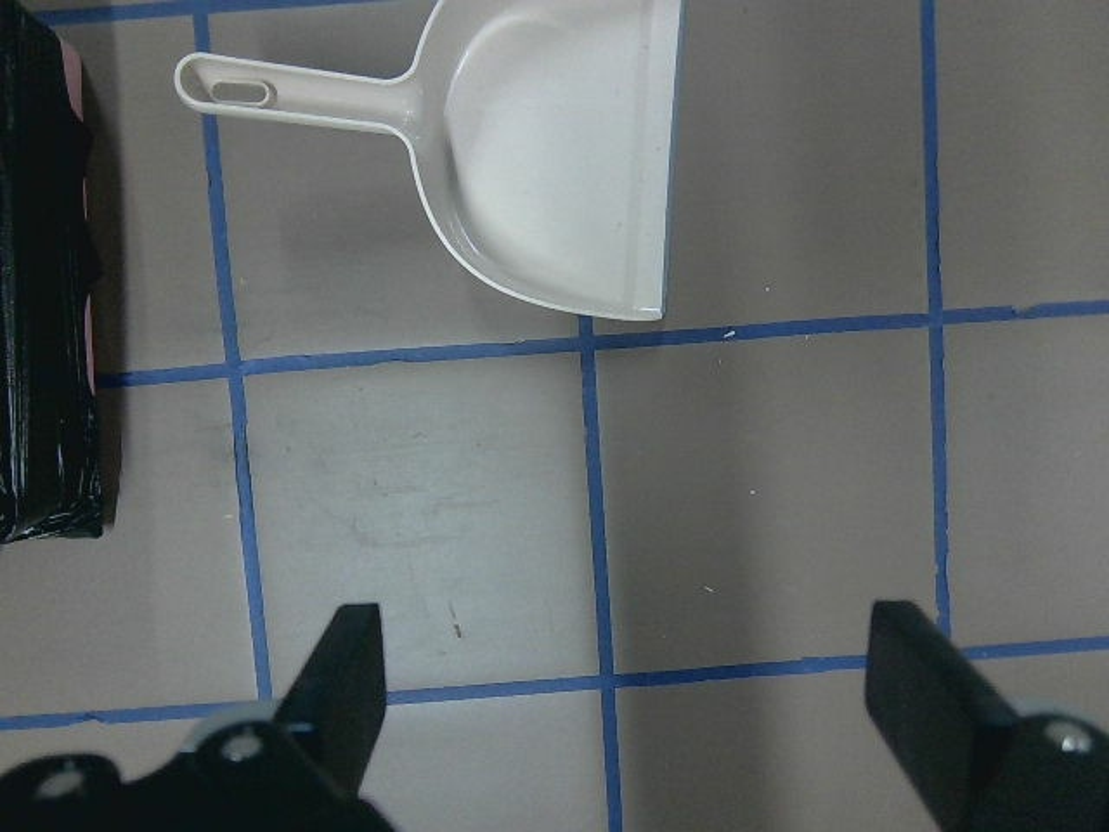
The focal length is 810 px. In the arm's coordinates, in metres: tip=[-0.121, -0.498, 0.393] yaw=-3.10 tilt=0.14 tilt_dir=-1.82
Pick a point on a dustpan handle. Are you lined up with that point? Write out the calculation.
Dustpan handle: at (217, 85)
Spot straight below the gripper: (576, 429)
Offset right in the picture: about -0.199 m
Offset up in the picture: about 0.203 m
Picture right, in the arm's axes = (cos(yaw), sin(yaw)) = (cos(-3.10), sin(-3.10)) = (-0.999, -0.042)
Picture up, in the arm's axes = (-sin(yaw), cos(yaw)) = (0.042, -0.999)
Move = offset right * picture right + offset up * picture up = -0.199 * (-0.999, -0.042) + 0.203 * (0.042, -0.999) = (0.207, -0.194) m
New position = tip + move = (-0.121, -0.498) + (0.207, -0.194) = (0.086, -0.692) m
Distance to move = sqrt(0.207^2 + (-0.194)^2) = 0.284 m
Lined up (within 0.02 m)? 0.284 >= 0.02, so no
